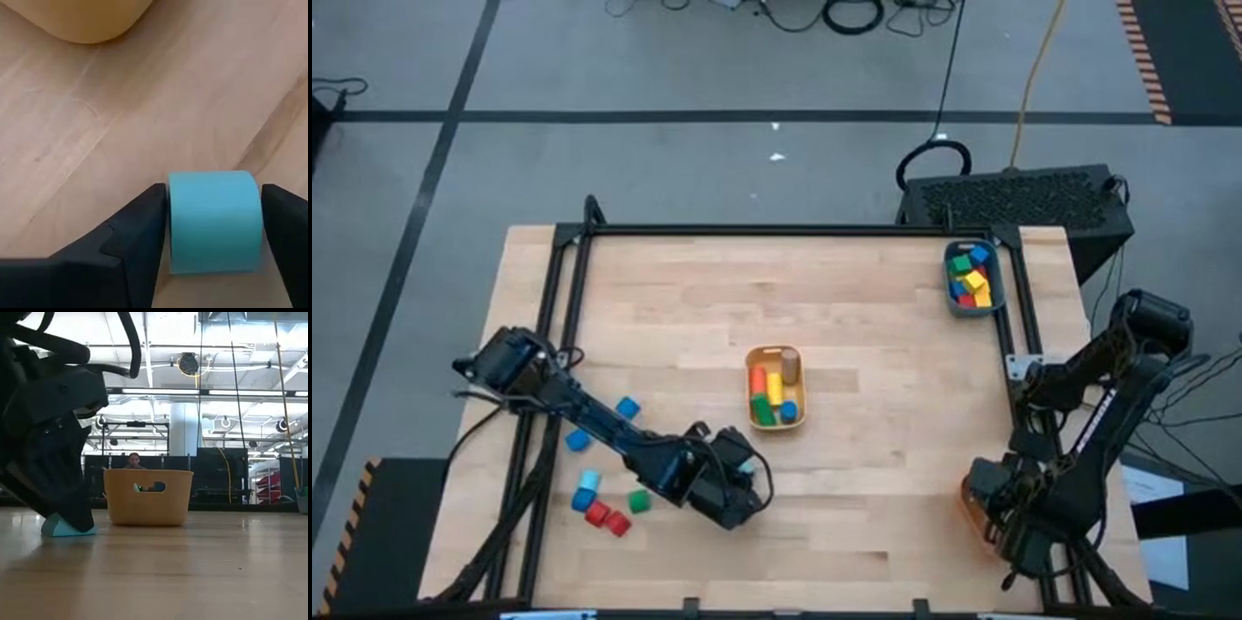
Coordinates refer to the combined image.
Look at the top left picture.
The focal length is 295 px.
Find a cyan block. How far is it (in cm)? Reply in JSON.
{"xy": [215, 219], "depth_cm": 8.7}
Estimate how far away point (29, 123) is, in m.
0.100
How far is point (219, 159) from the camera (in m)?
0.104
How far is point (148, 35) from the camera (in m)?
0.109
